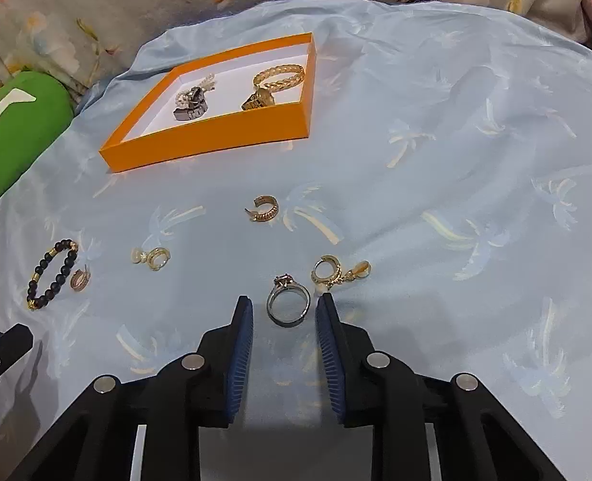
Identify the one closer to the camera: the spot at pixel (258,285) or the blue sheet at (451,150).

The spot at pixel (258,285).

